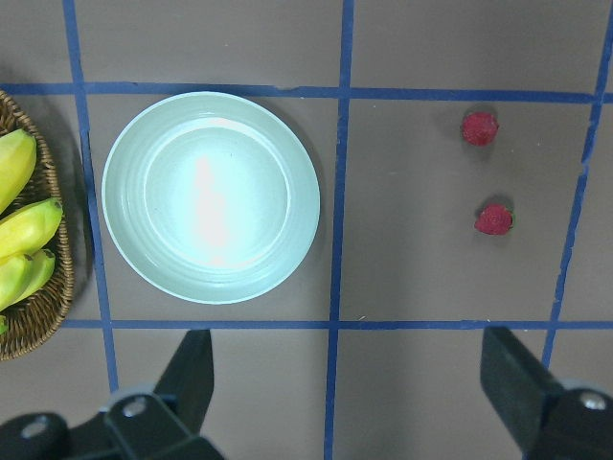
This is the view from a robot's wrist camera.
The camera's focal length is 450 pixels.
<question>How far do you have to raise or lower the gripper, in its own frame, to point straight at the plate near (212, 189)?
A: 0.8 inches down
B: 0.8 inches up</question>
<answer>B: 0.8 inches up</answer>
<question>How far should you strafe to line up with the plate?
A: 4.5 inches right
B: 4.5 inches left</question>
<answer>B: 4.5 inches left</answer>
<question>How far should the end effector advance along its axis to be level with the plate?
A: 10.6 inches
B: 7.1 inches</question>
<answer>A: 10.6 inches</answer>
